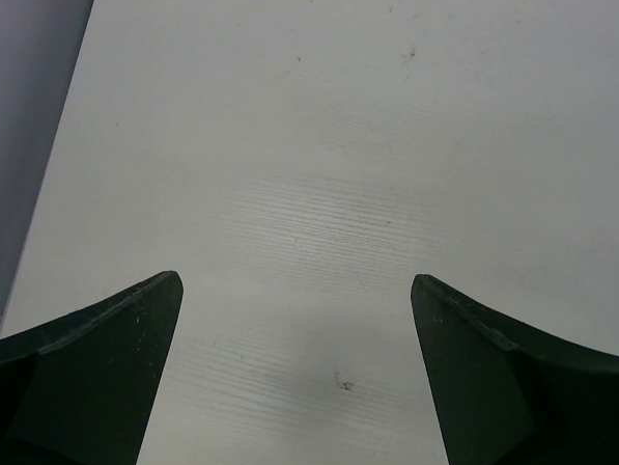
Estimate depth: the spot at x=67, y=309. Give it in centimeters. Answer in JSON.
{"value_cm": 32.8}
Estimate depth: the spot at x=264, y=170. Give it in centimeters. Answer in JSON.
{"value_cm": 33.2}
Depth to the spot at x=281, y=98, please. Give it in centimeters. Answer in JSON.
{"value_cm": 33.9}
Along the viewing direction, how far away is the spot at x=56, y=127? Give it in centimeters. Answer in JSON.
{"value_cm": 36.2}
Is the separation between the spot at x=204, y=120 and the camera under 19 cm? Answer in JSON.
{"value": false}
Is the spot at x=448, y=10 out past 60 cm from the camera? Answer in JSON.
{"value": false}
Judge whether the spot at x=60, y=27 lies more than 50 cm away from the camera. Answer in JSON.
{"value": false}
